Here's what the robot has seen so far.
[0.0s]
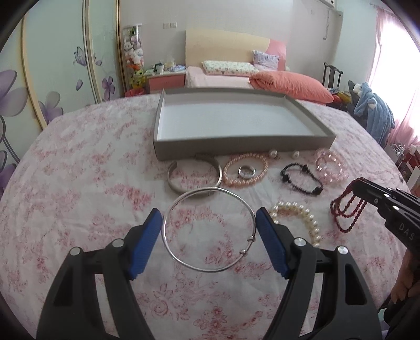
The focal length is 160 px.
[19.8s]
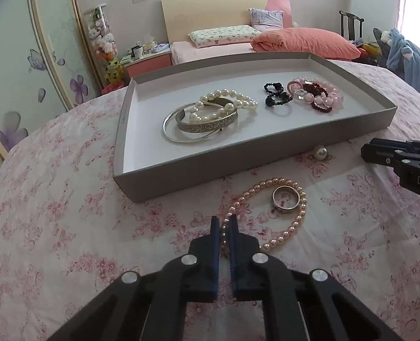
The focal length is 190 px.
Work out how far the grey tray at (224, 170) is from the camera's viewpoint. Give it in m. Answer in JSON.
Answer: {"result_m": 0.148}
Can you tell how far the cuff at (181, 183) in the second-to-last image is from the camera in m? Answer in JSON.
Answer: {"result_m": 0.191}
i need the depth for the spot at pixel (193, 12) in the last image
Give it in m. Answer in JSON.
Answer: {"result_m": 1.504}
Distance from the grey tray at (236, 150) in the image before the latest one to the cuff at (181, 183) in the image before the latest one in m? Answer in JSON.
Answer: {"result_m": 0.090}
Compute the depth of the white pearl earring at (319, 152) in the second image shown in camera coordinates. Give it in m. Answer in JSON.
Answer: {"result_m": 0.149}
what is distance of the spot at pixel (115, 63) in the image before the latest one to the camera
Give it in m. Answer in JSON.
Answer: {"result_m": 1.422}
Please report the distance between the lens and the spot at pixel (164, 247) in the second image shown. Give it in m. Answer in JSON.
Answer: {"result_m": 0.122}
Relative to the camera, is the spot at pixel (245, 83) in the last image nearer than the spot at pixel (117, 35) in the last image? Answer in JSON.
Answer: {"result": true}
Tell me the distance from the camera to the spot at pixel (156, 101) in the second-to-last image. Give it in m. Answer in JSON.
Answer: {"result_m": 0.355}
